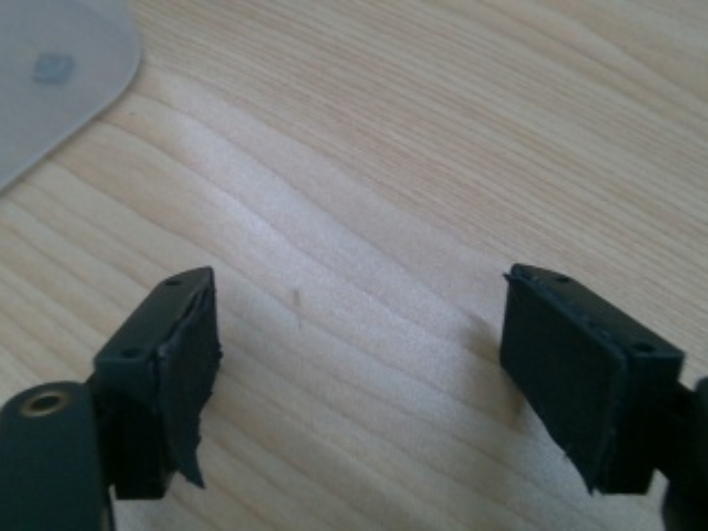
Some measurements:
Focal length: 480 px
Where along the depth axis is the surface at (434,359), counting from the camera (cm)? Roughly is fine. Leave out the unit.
11
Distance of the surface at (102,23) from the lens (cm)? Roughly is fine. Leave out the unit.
15
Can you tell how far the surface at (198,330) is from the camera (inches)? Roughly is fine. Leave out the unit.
3
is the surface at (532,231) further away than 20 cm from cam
No.
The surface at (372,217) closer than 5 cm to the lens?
No.
